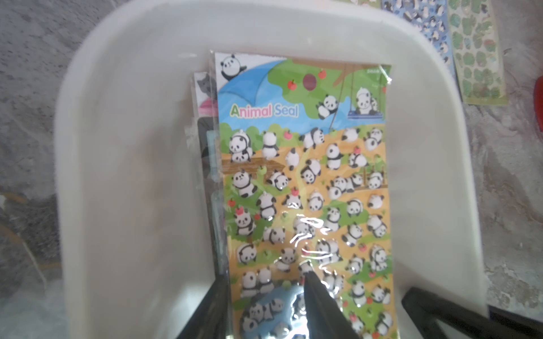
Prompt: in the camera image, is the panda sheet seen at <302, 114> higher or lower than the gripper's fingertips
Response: Higher

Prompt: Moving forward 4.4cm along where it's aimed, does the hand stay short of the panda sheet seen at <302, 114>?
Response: No

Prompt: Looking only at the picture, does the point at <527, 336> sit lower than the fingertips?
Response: Yes

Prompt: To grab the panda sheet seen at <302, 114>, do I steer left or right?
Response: Right

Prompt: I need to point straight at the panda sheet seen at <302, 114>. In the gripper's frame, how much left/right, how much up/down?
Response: Right by 1.7cm; up by 7.0cm

